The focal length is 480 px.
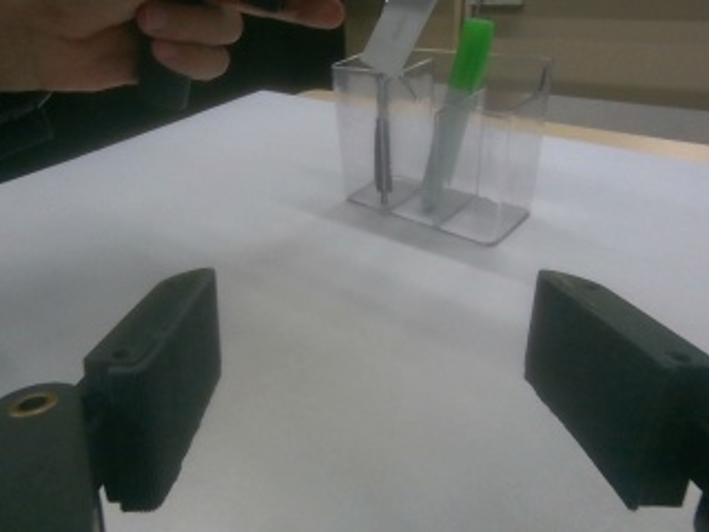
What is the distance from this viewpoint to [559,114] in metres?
1.660

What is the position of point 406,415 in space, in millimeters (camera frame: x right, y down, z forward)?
(22, 65, 209)

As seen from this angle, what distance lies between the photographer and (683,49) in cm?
139.2

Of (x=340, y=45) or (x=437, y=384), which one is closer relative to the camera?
(x=437, y=384)

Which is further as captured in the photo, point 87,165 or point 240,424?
point 87,165

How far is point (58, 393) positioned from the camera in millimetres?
62

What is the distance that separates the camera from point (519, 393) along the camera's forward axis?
21.5 centimetres

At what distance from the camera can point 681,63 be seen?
141.0 cm

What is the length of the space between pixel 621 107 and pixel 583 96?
0.384ft

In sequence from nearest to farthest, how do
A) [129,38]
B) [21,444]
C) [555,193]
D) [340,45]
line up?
1. [21,444]
2. [129,38]
3. [555,193]
4. [340,45]

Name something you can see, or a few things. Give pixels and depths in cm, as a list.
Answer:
- holder [442,151]: 29.7 cm

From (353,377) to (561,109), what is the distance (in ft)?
5.533

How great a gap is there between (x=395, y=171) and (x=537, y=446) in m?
0.197

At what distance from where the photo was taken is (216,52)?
219 mm

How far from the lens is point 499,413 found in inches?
8.15

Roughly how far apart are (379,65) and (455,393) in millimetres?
152

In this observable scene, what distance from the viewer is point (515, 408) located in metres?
0.208

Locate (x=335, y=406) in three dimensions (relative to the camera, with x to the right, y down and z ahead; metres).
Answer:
(-0.009, 0.063, 0.215)
